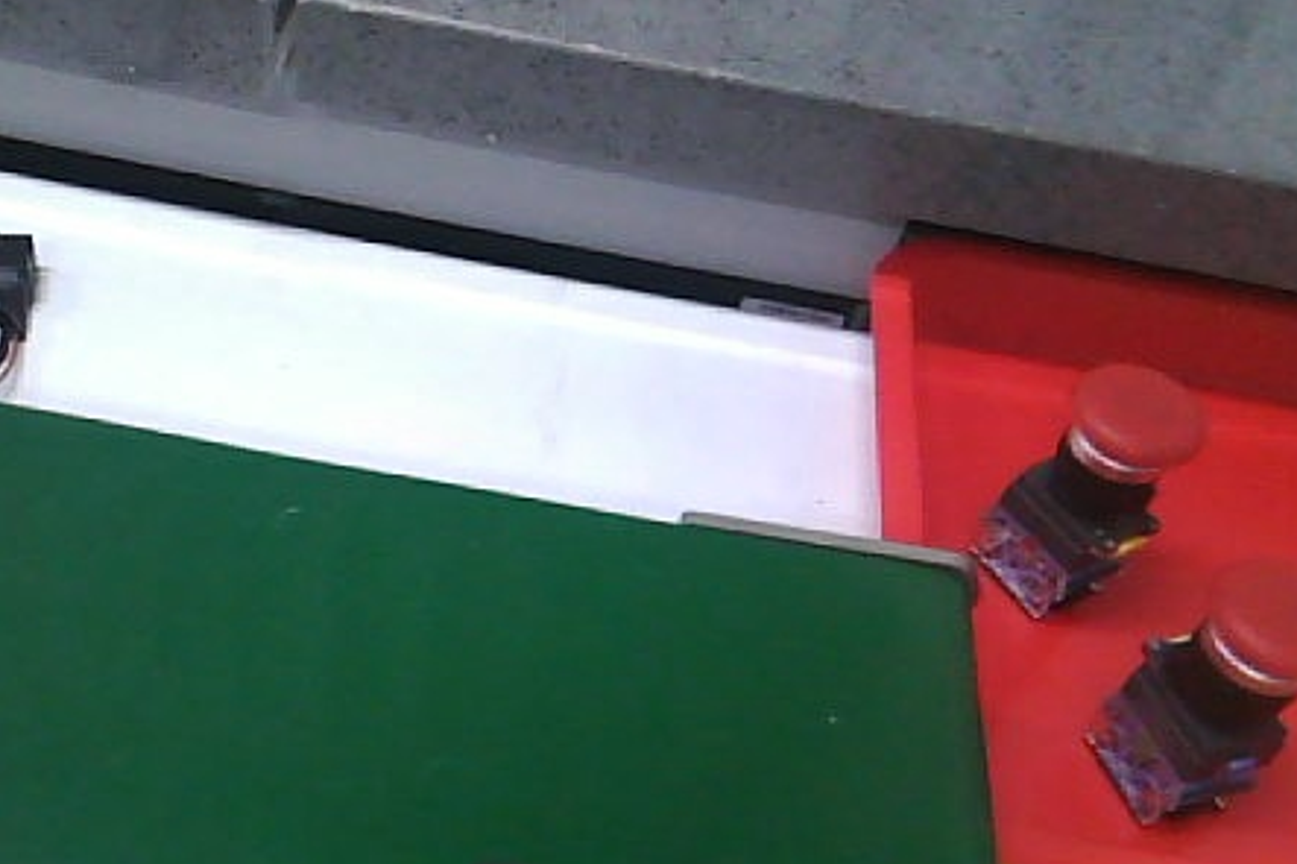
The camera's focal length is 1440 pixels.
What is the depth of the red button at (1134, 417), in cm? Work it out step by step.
True size: about 3.5 cm
Edges: (1075, 417), (1204, 417)
Size in pixels = 1204 - 1075 = 129 px
Distance = focal length * true size / size in pixels = 1440 * 3.5 / 129 = 39.1 cm
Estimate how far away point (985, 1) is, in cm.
50.6
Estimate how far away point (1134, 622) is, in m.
0.458
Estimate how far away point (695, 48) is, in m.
0.467
